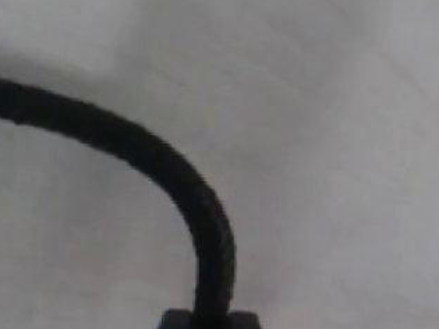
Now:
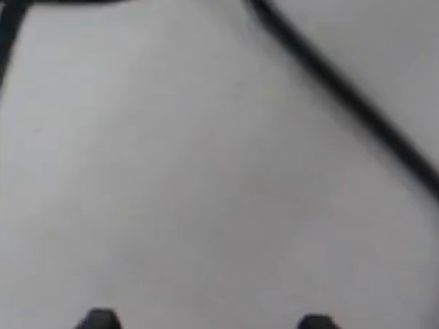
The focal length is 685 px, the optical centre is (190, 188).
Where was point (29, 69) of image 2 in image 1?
out of view
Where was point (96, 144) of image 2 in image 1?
out of view
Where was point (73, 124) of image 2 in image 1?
out of view
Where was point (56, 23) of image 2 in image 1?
out of view
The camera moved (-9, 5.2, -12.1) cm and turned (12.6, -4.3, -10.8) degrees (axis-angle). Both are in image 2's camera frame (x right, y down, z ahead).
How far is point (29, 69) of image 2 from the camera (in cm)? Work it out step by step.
Same point in image 1: out of view, so can't triangulate
Depth ≈ 23.4 cm
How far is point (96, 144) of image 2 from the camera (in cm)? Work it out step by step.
Same point in image 1: out of view, so can't triangulate
Depth ≈ 24.0 cm
